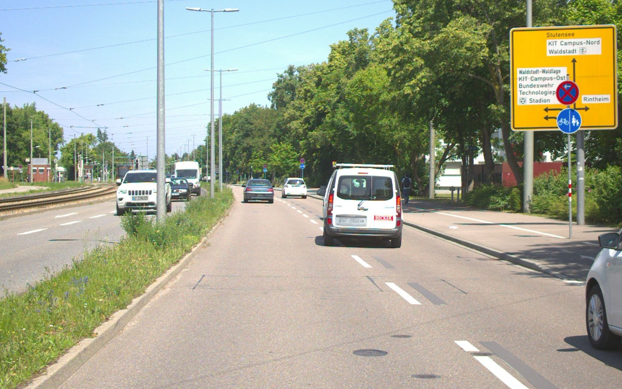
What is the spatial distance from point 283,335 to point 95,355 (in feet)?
7.13

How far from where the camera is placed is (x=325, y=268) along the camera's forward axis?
1838 centimetres

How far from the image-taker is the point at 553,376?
8.60 m

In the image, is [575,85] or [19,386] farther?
[575,85]

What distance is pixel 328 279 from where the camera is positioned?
1641cm

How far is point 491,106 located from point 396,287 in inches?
1528

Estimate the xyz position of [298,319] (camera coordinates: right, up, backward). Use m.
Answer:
(-0.13, -1.27, -11.60)

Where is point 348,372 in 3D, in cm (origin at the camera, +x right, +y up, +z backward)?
(29, -136, -868)

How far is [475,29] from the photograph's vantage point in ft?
144

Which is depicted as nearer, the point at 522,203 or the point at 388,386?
the point at 388,386

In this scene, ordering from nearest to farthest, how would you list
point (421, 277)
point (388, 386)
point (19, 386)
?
point (19, 386) → point (388, 386) → point (421, 277)

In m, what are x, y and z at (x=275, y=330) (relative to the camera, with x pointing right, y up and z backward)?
(-0.35, -1.31, -10.91)

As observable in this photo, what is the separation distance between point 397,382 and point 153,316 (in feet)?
13.9

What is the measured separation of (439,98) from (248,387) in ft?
141

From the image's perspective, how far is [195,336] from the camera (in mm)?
10529

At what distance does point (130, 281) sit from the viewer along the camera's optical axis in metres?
13.4

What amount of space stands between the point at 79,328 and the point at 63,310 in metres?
0.81

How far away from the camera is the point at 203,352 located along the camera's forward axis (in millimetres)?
9494

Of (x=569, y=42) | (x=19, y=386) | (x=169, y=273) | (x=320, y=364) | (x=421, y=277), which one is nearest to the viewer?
(x=19, y=386)

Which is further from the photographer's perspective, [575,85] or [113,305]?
[575,85]

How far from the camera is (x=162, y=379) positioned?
8248 millimetres

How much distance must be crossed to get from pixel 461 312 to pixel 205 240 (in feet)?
36.4

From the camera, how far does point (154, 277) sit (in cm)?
1430
